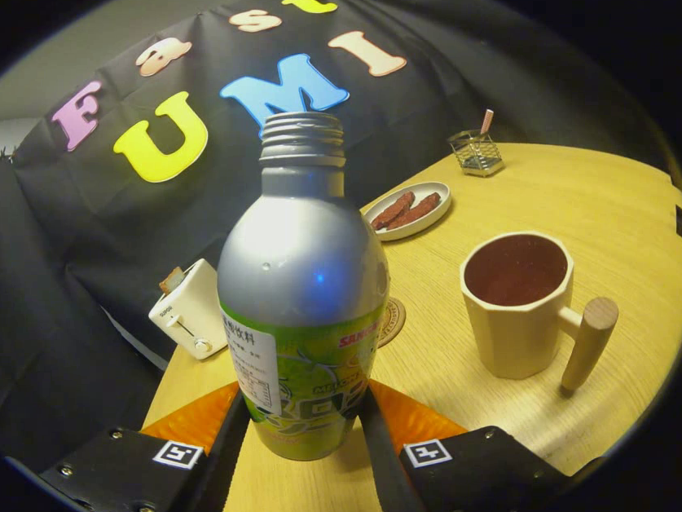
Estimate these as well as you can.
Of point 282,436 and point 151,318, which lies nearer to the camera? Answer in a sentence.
Comparing point 282,436 and point 151,318, the smaller distance from the camera belongs to point 282,436.
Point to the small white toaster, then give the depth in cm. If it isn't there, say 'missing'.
191,310, 38.7 centimetres
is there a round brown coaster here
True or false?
true
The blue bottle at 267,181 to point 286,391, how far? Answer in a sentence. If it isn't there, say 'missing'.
missing
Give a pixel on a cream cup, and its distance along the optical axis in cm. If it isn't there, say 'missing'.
514,314, 11.5 centimetres
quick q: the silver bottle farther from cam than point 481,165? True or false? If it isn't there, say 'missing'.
false
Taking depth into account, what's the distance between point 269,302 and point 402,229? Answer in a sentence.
The 3D distance between point 269,302 and point 402,229 comes to 38.8 centimetres.
